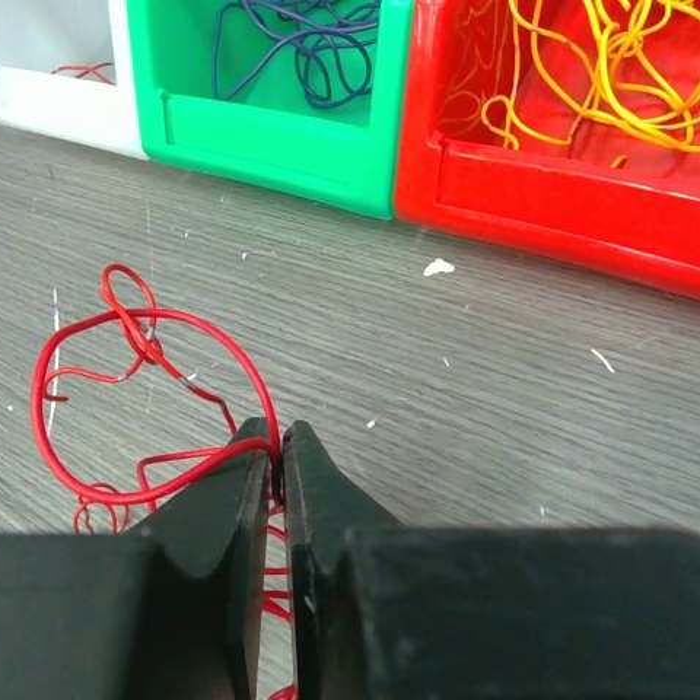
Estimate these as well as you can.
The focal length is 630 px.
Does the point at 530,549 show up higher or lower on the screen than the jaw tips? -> Lower.
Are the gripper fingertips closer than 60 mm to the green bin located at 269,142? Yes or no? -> No.
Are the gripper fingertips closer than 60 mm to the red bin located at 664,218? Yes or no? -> No.
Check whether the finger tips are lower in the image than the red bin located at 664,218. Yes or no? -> Yes.
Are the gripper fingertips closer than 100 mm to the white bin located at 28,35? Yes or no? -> No.
